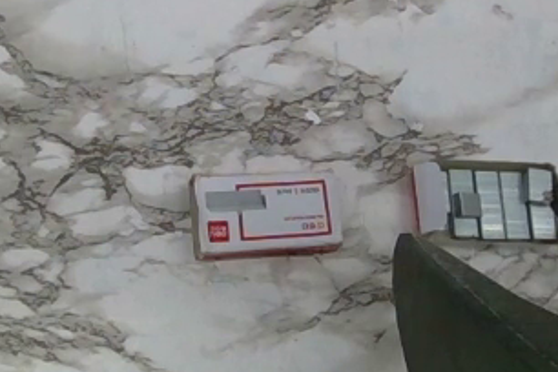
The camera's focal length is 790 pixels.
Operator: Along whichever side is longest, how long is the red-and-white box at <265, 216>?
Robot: 2.7 inches.
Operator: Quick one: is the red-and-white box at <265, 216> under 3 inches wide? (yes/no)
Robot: Yes.
